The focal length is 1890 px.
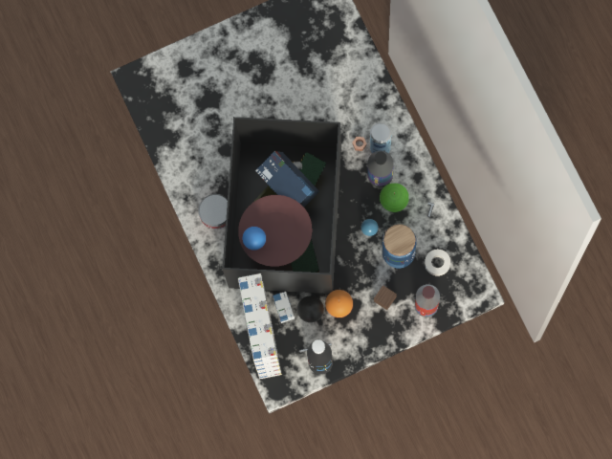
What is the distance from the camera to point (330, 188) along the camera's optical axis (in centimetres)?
478.1

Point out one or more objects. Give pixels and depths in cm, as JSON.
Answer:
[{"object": "bottle", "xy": [380, 168], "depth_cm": 465.3}, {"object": "ball", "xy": [310, 309], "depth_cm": 464.5}]

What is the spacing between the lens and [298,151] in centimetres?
480.6

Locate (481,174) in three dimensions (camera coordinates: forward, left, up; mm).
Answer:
(5202, -482, 151)

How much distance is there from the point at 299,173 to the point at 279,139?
14.3cm

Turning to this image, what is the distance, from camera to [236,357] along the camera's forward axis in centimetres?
561.2

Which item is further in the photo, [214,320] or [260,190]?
[214,320]

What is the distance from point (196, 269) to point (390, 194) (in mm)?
1130

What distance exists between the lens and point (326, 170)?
479.2 cm

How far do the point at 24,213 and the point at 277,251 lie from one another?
138.5 cm

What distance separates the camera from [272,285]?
15.306 ft

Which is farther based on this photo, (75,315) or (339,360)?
(75,315)

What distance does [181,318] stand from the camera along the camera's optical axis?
18.517 feet

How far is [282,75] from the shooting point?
485.9 centimetres

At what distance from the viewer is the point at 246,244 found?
14.963 ft

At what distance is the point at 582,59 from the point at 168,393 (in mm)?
1618

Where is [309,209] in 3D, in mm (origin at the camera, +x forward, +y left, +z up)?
(4769, -8, 49)

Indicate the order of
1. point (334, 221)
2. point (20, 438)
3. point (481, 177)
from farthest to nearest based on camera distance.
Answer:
1. point (20, 438)
2. point (481, 177)
3. point (334, 221)
